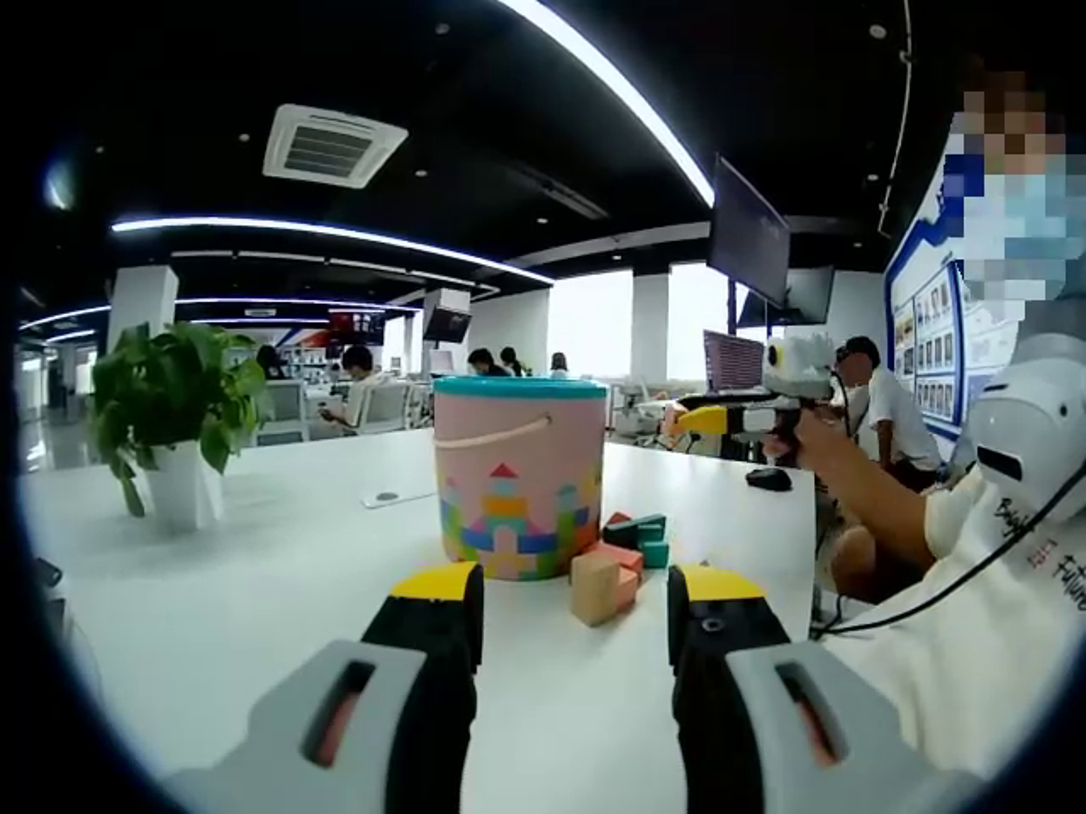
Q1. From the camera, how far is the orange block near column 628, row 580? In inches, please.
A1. Approximately 11.7 in.

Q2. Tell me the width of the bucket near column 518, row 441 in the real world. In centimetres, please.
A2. Approximately 17.2 cm.

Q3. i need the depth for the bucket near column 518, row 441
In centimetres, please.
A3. Approximately 32.1 cm.

